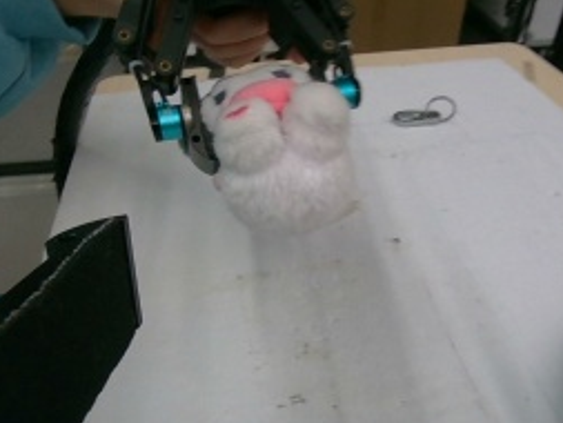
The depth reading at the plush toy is 16 centimeters.
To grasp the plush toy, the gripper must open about 4 centimeters.
